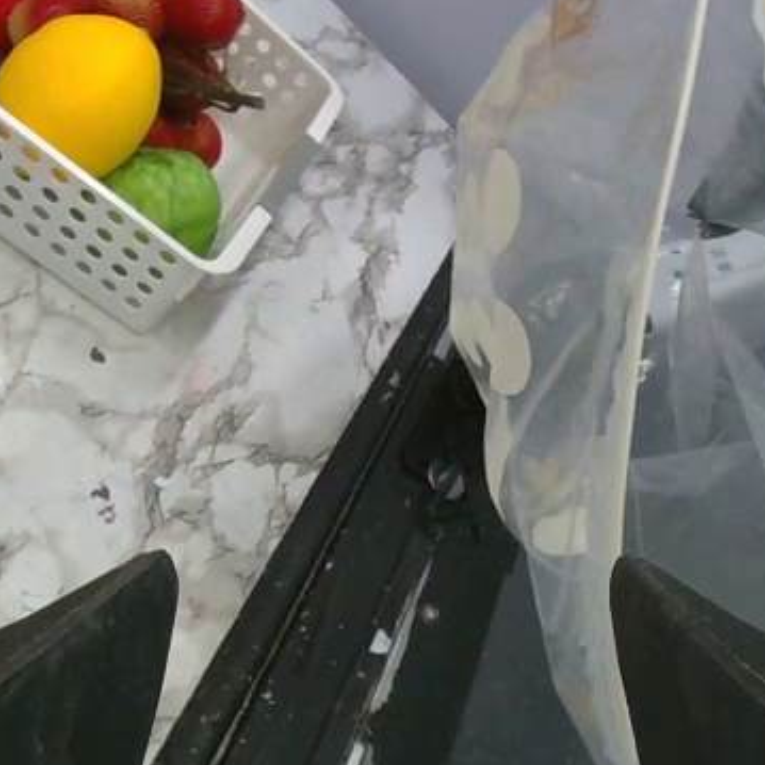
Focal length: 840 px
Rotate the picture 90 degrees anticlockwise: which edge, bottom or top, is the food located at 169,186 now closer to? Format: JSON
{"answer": "bottom"}
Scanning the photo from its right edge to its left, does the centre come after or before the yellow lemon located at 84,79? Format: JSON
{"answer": "before"}
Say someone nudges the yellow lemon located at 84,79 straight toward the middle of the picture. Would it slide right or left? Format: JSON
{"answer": "right"}
